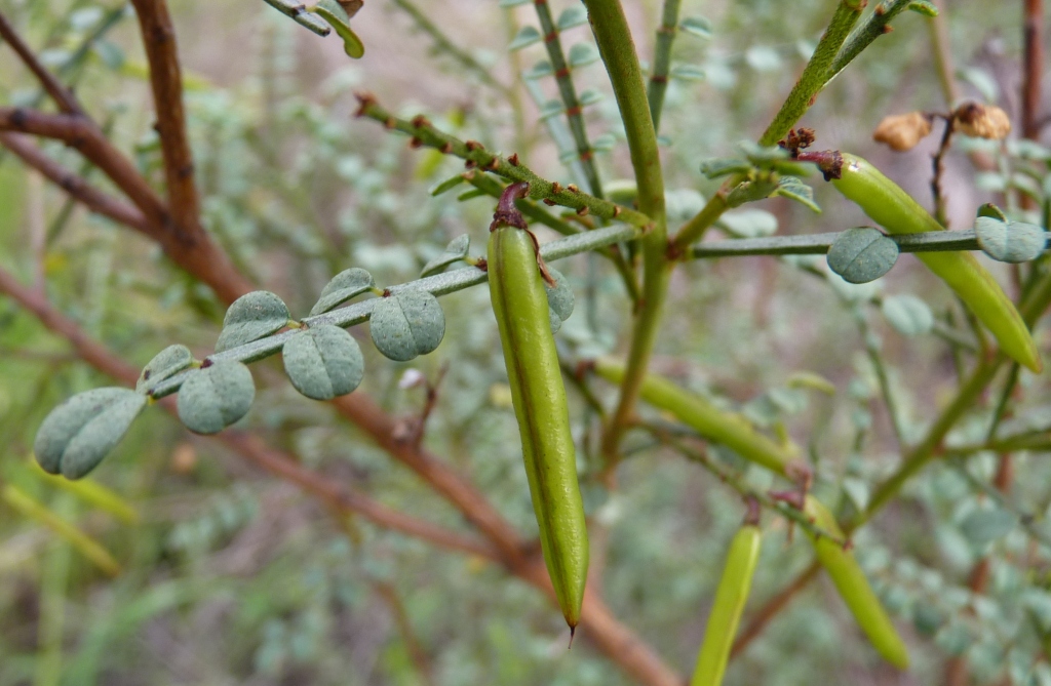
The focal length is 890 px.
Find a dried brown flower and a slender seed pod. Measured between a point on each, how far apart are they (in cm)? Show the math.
Dried brown flower: pixel (902, 130), depth ≈ 9.6 cm
Slender seed pod: pixel (538, 404), depth ≈ 7.4 cm
Offset in the image plane ≈ 4.9 cm
Depth offset = 9.6 − 7.4 = 2.2 cm
Total distance = √(offset in the image plane² + depth offset²) = √(4.9² + 2.2²) = 5.4 cm
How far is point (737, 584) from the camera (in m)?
0.103
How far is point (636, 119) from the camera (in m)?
0.078
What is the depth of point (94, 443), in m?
0.064
